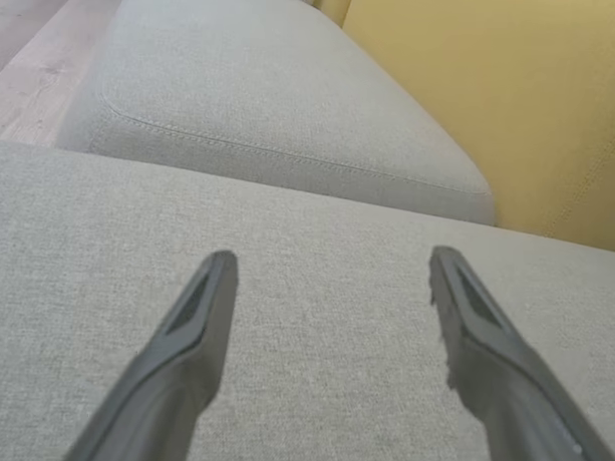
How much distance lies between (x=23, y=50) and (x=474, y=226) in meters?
1.42

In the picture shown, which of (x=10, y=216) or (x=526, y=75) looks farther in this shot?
(x=526, y=75)

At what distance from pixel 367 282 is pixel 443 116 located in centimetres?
68.6

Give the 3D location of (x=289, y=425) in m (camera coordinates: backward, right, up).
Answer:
(-0.202, -0.007, -0.080)

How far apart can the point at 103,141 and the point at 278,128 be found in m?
0.19

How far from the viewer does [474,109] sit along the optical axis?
0.82 m

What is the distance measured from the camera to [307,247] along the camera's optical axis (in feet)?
1.05

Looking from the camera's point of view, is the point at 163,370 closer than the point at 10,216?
Yes

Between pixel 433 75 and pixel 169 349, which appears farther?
pixel 433 75

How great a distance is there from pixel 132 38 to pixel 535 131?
57.8 centimetres

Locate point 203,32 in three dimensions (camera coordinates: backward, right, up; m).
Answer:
(-0.731, -0.155, 0.296)

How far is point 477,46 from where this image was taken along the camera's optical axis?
0.85 m

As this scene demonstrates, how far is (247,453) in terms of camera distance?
187 millimetres

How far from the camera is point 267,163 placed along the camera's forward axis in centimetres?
54.8

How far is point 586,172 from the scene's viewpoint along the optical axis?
622 mm

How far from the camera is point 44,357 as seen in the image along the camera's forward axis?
0.643ft

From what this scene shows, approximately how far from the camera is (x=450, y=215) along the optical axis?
64.1 centimetres
